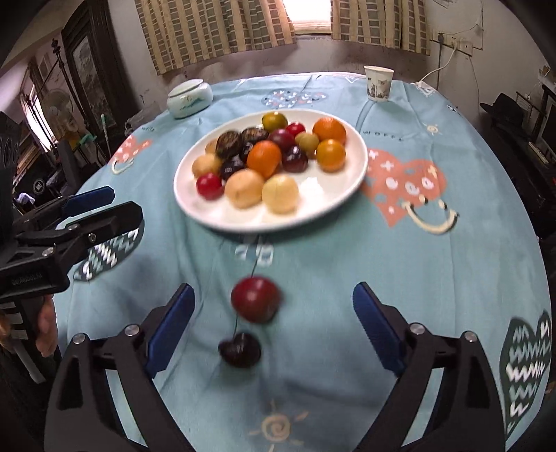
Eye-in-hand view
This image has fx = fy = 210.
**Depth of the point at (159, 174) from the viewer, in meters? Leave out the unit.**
0.337

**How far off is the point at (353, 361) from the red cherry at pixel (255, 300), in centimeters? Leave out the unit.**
9.3

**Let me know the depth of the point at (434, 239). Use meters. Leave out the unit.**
0.182

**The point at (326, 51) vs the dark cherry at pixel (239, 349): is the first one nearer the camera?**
no

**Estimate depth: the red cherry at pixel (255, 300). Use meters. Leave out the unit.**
0.151

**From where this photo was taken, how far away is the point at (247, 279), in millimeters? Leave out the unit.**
162

